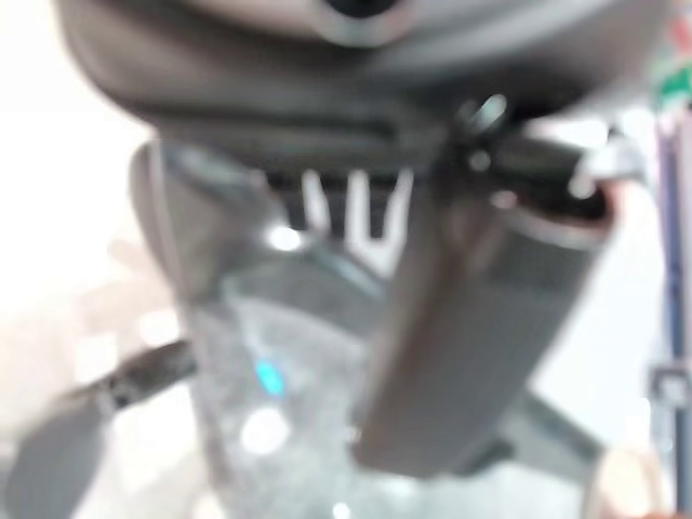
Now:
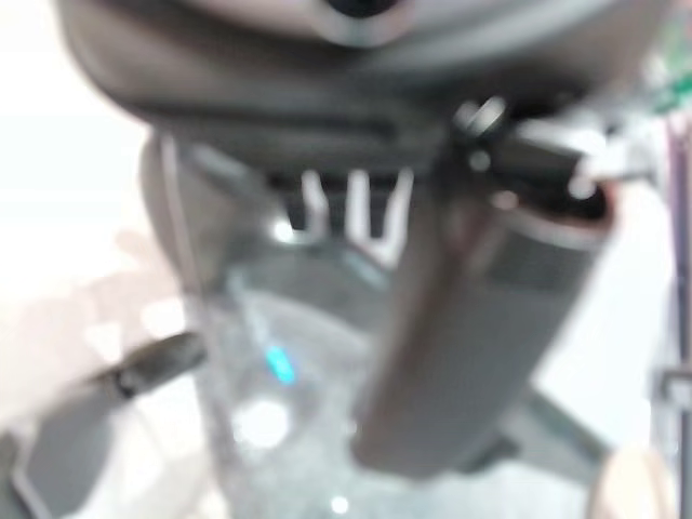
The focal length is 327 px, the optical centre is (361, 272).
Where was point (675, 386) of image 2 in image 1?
[667, 384]
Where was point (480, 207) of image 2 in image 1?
on the gripper
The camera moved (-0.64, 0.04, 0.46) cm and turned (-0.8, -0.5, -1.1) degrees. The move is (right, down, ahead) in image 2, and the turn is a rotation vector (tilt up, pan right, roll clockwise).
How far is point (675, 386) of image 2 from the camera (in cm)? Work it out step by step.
Match in image 1: (667, 384)
Lens distortion: small
Without the rotation = (667, 384) rotated by (0.8, 0.5, 1.1) degrees = (669, 386)
Parallax in x = 669 − 675 = -6 px, too small to triangulate
Depth by eye ≈ 42.5 cm
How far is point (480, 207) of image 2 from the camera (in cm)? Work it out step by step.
Match in image 1: it moves with the camera, so can't triangulate
Depth by eye ≈ 5.4 cm
